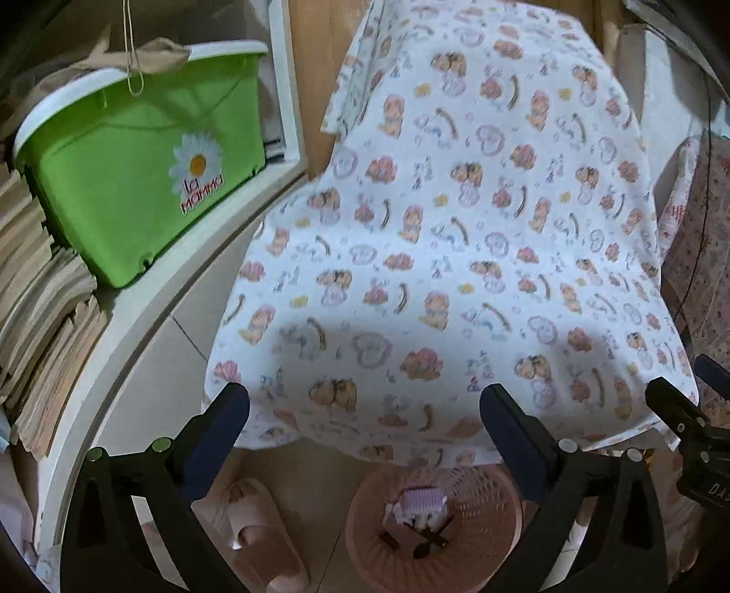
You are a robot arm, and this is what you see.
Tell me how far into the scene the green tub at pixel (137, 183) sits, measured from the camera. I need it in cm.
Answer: The camera is 23.1 centimetres from the green tub at pixel (137, 183).
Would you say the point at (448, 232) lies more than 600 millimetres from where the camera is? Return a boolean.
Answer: false
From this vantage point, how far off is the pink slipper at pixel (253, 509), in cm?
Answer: The camera is 40.2 centimetres from the pink slipper at pixel (253, 509).
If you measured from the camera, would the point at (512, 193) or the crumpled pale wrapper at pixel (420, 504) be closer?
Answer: It looks like the point at (512, 193) is nearer.
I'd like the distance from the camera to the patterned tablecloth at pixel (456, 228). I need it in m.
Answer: Close to 0.316 metres.
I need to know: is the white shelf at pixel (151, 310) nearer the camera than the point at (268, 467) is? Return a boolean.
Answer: true
